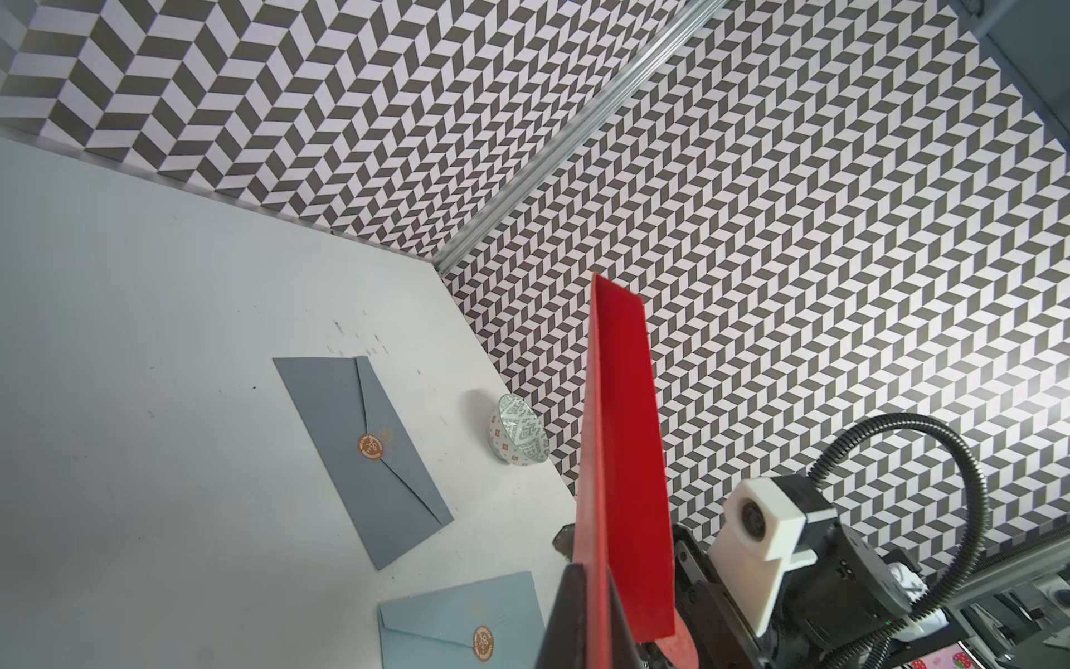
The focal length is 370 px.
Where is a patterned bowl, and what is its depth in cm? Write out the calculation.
Position in the image: (533, 442)
Edge pixels: (509, 394), (524, 465)
Apparent span = sqrt((524 - 509)**2 + (465 - 394)**2) = 73 px
True span ~ 12.1 cm
Distance from the camera = focal length * true span / apparent span = 370 * 12.1 / 73 = 61.3 cm
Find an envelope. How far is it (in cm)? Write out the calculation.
Position in the image: (395, 505)
Edge pixels: (322, 358), (415, 545)
Apparent span = sqrt((415 - 322)**2 + (545 - 358)**2) = 209 px
True span ~ 22.5 cm
Distance from the camera = focal length * true span / apparent span = 370 * 22.5 / 209 = 39.8 cm
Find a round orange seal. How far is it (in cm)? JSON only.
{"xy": [485, 639], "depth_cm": 39.7}
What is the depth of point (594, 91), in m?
0.691
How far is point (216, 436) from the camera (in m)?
0.303
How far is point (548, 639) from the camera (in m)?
0.066
